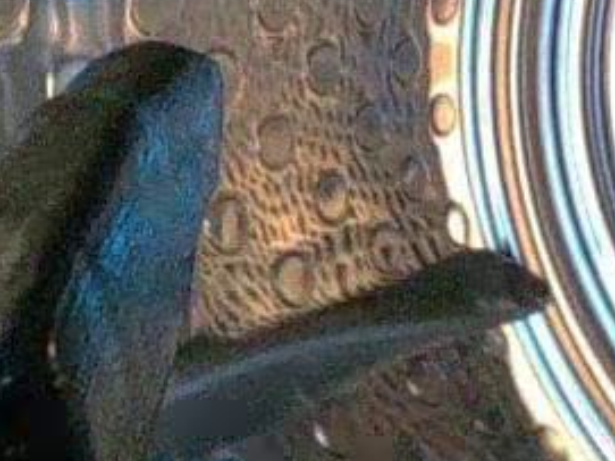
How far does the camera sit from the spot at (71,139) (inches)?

2.9in

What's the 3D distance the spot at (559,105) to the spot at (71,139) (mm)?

454mm

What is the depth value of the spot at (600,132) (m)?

0.496m

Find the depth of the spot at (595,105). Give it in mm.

494mm

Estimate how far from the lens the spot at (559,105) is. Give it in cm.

49.4cm

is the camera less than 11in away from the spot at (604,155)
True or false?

false

